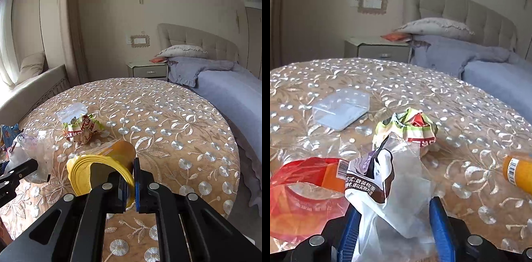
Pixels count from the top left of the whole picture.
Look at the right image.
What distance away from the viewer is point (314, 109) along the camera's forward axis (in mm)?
307

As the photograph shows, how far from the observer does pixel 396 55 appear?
1.575 metres

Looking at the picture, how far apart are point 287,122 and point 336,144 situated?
98mm

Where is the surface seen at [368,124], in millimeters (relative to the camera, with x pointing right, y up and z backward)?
(-49, 10, -299)

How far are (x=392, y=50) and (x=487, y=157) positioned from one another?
1.441 metres

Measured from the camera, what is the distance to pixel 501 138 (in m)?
0.345

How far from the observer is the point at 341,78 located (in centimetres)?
44.1

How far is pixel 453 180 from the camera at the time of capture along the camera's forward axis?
0.232m

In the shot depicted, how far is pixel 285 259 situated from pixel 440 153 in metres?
0.235

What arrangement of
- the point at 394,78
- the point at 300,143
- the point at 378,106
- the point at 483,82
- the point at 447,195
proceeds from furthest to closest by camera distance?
the point at 483,82 → the point at 394,78 → the point at 378,106 → the point at 300,143 → the point at 447,195

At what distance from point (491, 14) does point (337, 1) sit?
182.3 centimetres

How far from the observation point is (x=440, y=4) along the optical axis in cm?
169.2

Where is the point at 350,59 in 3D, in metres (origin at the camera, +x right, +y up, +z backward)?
(-0.156, 0.226, -0.588)

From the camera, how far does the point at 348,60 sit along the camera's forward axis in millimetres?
578

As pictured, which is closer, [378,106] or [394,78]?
[378,106]

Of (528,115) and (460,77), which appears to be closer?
(528,115)

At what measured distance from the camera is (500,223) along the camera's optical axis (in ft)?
0.610
